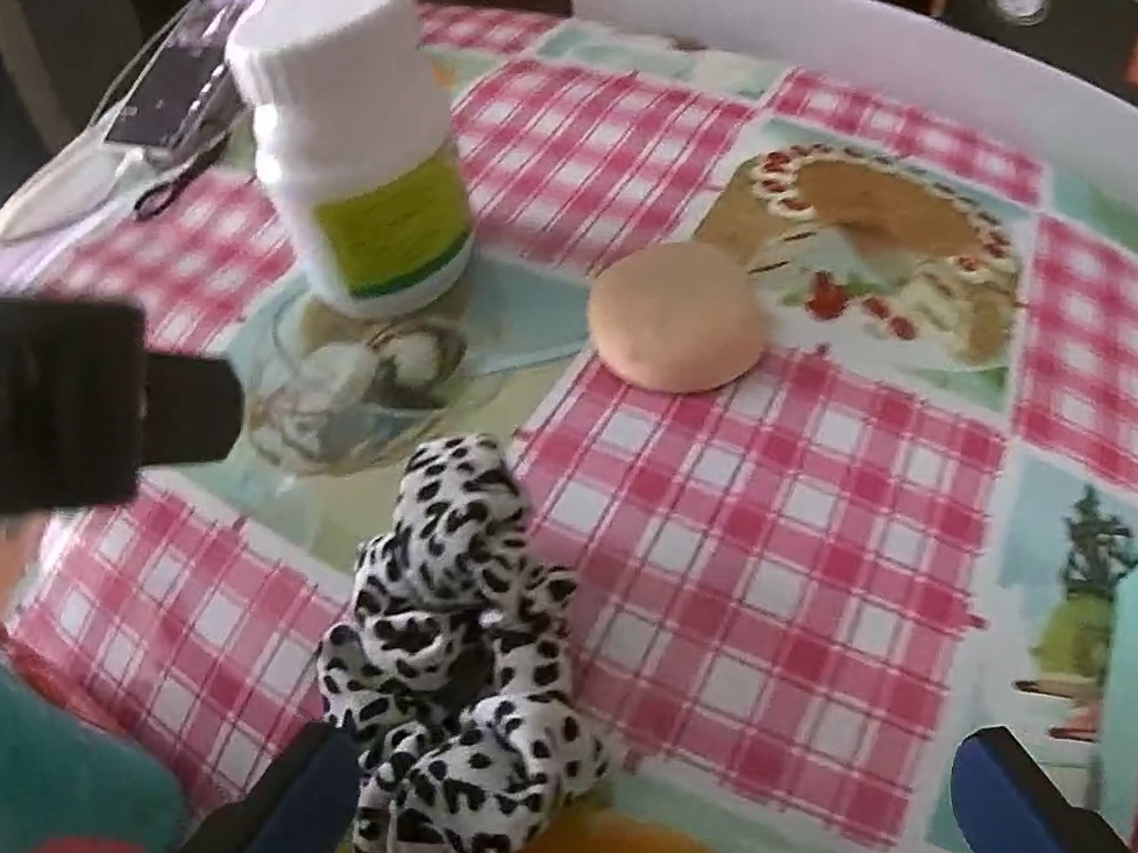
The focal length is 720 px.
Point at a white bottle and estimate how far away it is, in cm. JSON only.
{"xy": [357, 153], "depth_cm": 14.9}
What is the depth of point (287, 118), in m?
0.136
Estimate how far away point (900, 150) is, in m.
0.247
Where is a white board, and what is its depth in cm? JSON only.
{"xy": [916, 83], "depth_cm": 29.1}
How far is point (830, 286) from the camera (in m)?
0.211
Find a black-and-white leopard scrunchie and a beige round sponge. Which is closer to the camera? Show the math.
Black-and-white leopard scrunchie: pixel (456, 665), depth: about 13.1 cm
Beige round sponge: pixel (676, 321), depth: about 18.5 cm
Comparison: 13.1 < 18.5
Answer: black-and-white leopard scrunchie
